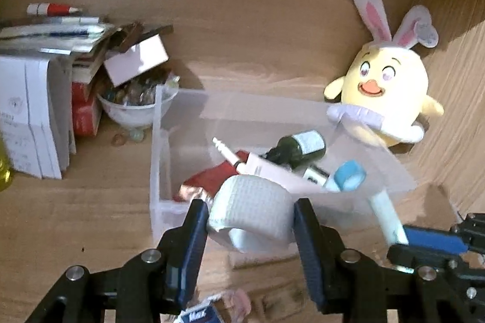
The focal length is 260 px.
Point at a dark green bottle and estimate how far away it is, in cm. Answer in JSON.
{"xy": [295, 150], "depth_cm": 30.3}
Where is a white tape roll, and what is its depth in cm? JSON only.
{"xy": [252, 210], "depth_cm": 10.5}
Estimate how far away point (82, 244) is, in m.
0.182
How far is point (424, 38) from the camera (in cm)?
36.1
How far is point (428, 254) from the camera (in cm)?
13.1
